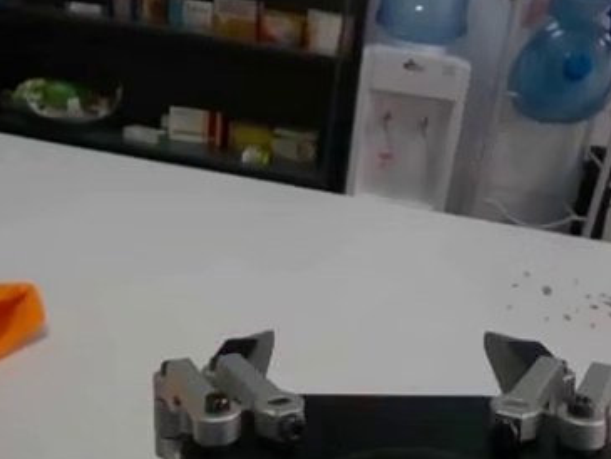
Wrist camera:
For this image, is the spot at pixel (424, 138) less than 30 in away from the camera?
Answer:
no
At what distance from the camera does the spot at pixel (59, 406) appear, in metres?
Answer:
0.313 m
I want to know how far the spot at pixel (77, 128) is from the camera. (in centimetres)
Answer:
192.2 cm
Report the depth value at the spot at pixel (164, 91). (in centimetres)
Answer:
201.3 cm
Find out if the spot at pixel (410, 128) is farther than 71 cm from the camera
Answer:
yes
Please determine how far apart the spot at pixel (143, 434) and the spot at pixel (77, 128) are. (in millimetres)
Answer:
1820 mm
